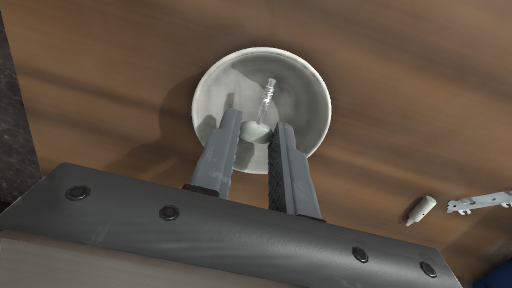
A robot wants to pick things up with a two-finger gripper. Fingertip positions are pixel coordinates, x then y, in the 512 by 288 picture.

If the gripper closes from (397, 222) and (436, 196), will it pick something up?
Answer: No

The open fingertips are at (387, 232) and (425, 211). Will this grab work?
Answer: No

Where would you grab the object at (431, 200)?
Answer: [[401, 206], [430, 214]]

